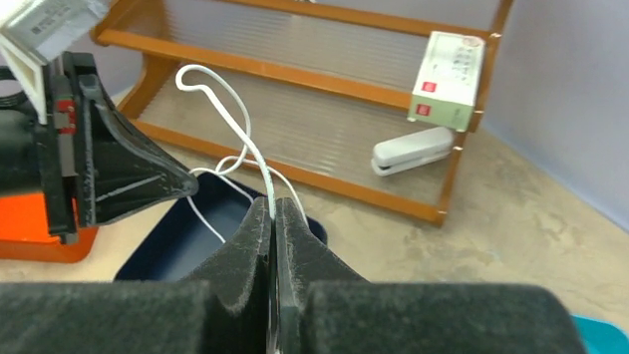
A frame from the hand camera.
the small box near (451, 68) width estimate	5.6 centimetres
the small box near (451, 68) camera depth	42.2 centimetres
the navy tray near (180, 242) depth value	55.5 centimetres
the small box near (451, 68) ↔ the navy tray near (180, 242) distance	37.7 centimetres
